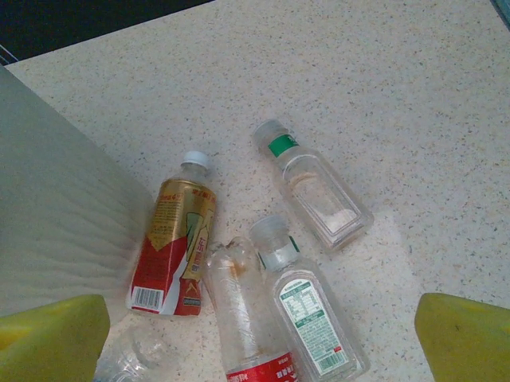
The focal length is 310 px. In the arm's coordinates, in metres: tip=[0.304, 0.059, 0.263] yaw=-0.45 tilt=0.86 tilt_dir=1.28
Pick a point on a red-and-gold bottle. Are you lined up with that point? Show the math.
Red-and-gold bottle: at (176, 243)
Spot straight below the gripper: (301, 316)
Offset right in the picture ≈ -0.117 m
Offset up in the picture ≈ 0.067 m
Picture right, in the arm's axes = (cos(yaw), sin(yaw)) = (cos(-0.45), sin(-0.45)) = (0.900, -0.435)
Picture up, in the arm's axes = (-sin(yaw), cos(yaw)) = (0.435, 0.900)
Move = offset right × picture right + offset up × picture up = -0.117 × (0.900, -0.435) + 0.067 × (0.435, 0.900) = (-0.076, 0.111) m
Target = tip + move = (0.304, 0.059) + (-0.076, 0.111) = (0.228, 0.170) m
Distance to move = √((-0.076)² + 0.111²) = 0.135 m
Lined up (within 0.02 m)? 0.135 ≥ 0.02, so no
